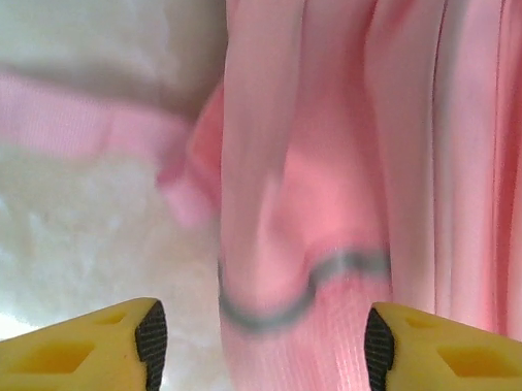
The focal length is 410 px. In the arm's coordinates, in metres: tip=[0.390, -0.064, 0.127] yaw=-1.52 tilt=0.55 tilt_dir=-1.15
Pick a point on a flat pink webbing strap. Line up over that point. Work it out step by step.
Flat pink webbing strap: pixel (42, 117)
Where the gripper would land: (144, 190)
Offset right in the picture: about -0.038 m
Offset up in the picture: about 0.037 m
Picture right, in the arm's axes = (cos(yaw), sin(yaw)) = (cos(-1.52), sin(-1.52)) = (0.051, -0.999)
Picture up, in the arm's axes = (-sin(yaw), cos(yaw)) = (0.999, 0.051)
Move = offset right * picture right + offset up * picture up = -0.038 * (0.051, -0.999) + 0.037 * (0.999, 0.051) = (0.035, 0.040) m
New position = tip + move = (0.390, -0.064) + (0.035, 0.040) = (0.425, -0.024) m
Distance to move = sqrt(0.035^2 + 0.040^2) = 0.053 m
Lined up before moving (within 0.02 m)? 0.053 >= 0.02, so no
